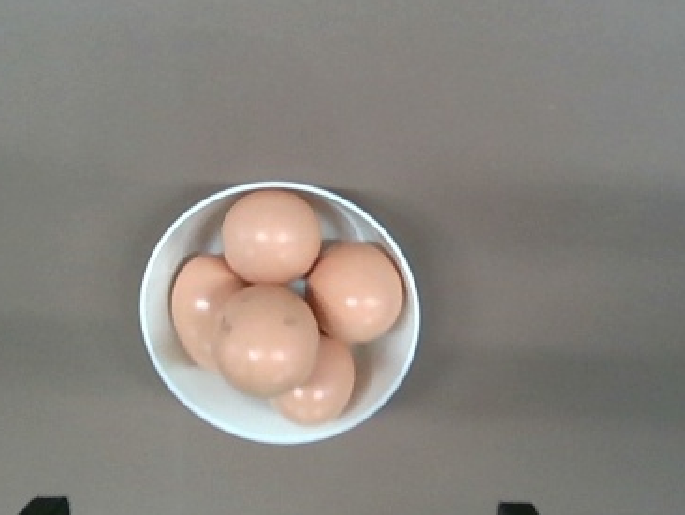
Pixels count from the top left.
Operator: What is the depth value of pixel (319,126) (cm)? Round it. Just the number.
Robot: 33
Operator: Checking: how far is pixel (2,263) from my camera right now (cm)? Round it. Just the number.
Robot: 35
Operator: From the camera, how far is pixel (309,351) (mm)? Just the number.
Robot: 284
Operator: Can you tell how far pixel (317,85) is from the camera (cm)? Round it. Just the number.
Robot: 32
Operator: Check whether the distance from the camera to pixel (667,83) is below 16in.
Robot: yes
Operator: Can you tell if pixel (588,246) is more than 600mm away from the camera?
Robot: no
